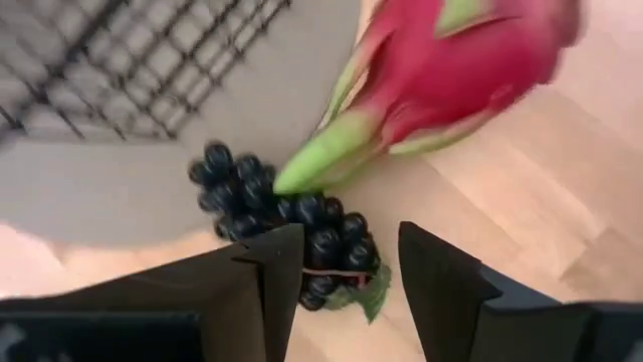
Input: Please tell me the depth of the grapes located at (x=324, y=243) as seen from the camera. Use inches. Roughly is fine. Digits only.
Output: 7
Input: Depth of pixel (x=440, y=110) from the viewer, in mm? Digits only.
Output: 166
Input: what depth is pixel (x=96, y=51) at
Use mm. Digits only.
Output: 248
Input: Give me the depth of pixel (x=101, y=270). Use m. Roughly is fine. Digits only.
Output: 0.24
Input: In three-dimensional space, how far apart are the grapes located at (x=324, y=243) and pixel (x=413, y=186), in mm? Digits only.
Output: 83
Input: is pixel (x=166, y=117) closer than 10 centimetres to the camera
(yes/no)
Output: no
